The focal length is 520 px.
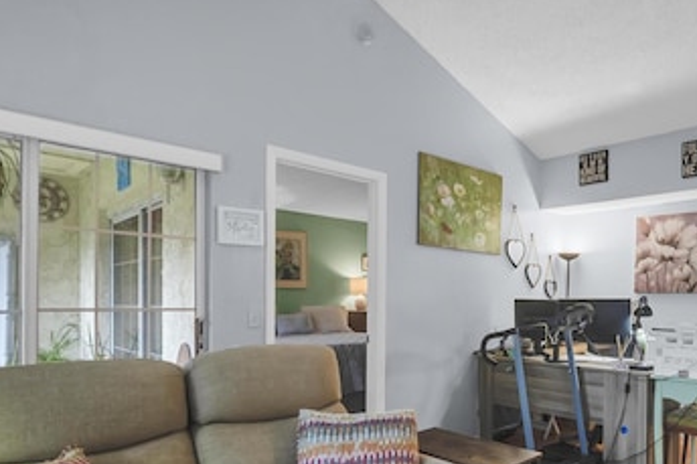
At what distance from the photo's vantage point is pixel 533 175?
4705 mm

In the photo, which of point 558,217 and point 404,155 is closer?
point 404,155

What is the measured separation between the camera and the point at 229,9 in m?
3.14

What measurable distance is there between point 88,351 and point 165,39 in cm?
155

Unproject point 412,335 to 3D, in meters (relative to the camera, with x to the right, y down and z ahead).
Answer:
(0.48, 0.75, 3.64)

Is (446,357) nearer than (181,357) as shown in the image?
No

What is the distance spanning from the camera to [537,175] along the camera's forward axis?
4.75m

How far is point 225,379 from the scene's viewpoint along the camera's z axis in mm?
1901

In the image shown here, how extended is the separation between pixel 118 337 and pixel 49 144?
0.91 meters

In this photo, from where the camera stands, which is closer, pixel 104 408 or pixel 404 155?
pixel 104 408

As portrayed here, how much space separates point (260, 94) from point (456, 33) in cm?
142

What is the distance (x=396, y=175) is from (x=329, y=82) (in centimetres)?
72

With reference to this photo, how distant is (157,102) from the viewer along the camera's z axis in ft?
9.43

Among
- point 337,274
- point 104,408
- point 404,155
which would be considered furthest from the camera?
point 337,274

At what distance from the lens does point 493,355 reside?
3.91m

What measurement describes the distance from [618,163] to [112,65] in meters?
3.60

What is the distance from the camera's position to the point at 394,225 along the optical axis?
365 centimetres

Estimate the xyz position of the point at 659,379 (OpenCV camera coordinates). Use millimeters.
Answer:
(1929, 909, 2818)

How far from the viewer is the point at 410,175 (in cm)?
377

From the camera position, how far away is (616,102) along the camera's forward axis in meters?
3.76

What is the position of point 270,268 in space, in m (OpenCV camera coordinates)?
(-0.40, 0.23, 3.11)

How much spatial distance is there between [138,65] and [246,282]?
1140 millimetres

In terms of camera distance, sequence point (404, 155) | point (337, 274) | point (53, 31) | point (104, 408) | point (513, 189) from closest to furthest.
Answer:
1. point (104, 408)
2. point (53, 31)
3. point (404, 155)
4. point (513, 189)
5. point (337, 274)
